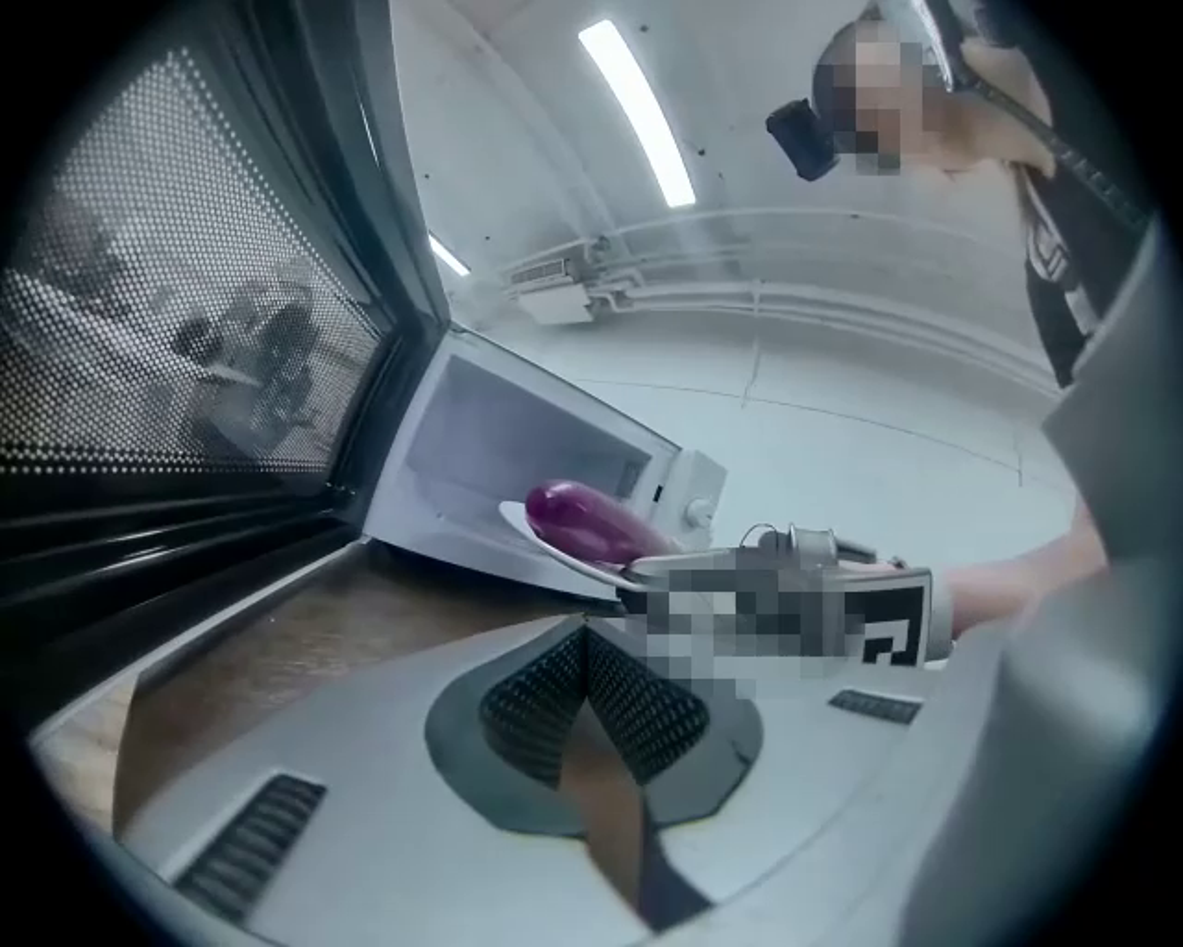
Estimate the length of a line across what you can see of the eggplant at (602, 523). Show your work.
Real size ≈ 4.8 cm
Endpoints: (584, 561), (615, 498)
Size in the image = √((615 − 584)² + (561 − 498)²) = 70 px
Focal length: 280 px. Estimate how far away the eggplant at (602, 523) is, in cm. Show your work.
Distance = focal length × real size / size in the image = 280 × 4.8 / 70 = 19.2 cm
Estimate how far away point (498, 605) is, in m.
0.272
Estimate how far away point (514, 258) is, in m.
2.970
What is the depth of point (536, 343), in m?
3.584
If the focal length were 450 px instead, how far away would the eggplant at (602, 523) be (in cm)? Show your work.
Distance = focal length × real size / size in the image = 450 × 4.8 / 70 = 30.9 cm
